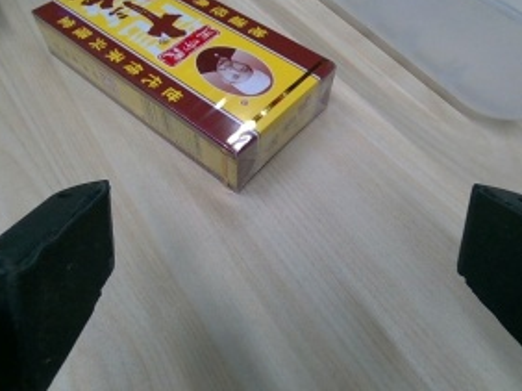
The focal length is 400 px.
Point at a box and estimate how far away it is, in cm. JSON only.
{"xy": [215, 80], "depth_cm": 14.7}
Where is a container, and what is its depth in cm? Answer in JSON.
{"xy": [504, 17], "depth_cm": 13.3}
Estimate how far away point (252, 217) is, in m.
0.145
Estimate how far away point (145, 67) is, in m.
0.152
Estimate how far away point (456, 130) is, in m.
0.167
